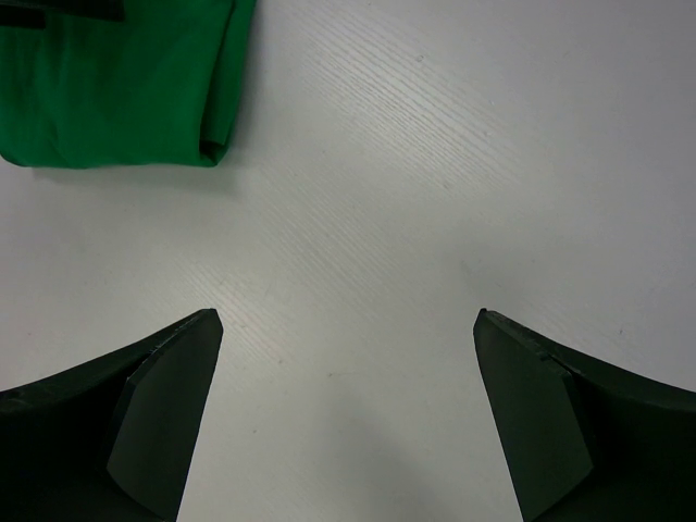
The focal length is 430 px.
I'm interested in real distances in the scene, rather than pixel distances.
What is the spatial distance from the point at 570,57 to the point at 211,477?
35.7cm

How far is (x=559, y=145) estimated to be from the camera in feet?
0.814

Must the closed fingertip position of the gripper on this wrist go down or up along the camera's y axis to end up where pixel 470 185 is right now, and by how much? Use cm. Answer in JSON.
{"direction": "up", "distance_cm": 6.6}

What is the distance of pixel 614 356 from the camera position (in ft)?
0.766

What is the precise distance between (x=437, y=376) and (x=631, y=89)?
0.653 ft

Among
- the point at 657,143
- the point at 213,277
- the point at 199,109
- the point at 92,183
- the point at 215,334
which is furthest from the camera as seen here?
the point at 92,183

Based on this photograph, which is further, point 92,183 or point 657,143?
point 92,183

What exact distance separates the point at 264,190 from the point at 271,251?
0.141 feet

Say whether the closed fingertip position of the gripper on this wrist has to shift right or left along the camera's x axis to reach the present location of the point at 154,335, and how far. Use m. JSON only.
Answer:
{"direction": "left", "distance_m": 0.051}

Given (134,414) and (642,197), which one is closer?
(134,414)

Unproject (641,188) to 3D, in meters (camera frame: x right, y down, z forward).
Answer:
(0.165, -0.039, 0.235)

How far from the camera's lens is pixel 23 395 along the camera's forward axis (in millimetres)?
75

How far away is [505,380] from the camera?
119 millimetres

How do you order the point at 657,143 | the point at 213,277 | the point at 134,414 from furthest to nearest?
the point at 213,277 > the point at 657,143 > the point at 134,414

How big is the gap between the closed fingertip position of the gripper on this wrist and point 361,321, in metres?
0.127

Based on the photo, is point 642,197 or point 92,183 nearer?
point 642,197

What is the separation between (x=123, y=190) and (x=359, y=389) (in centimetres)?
23.6

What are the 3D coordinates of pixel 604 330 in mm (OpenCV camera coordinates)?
(145, 39, 236)

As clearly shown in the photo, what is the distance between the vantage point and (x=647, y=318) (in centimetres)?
23.1

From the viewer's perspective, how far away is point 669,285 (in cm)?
22.9

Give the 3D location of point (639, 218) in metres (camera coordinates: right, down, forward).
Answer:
(0.164, -0.023, 0.234)

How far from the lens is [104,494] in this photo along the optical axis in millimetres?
81

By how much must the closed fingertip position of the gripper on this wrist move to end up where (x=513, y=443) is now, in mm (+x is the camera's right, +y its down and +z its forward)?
(45, 28, -36)

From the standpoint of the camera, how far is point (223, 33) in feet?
0.938

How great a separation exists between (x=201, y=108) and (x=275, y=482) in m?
0.249

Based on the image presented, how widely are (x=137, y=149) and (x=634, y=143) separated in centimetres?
31.0

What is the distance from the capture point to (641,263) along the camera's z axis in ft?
0.764
